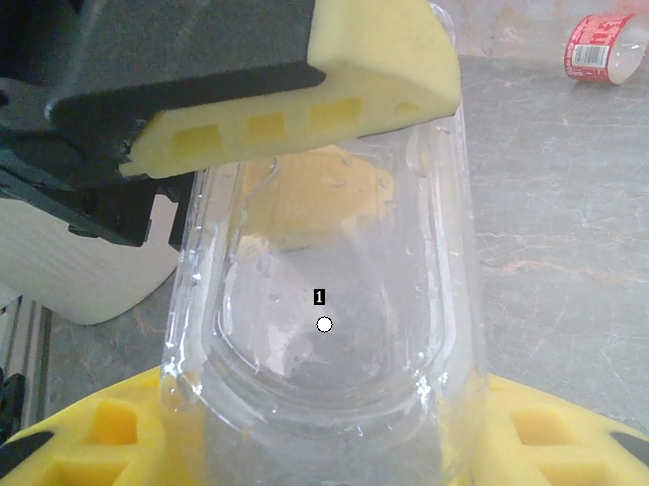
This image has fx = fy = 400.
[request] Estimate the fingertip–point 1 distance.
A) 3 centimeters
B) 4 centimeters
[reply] A) 3 centimeters
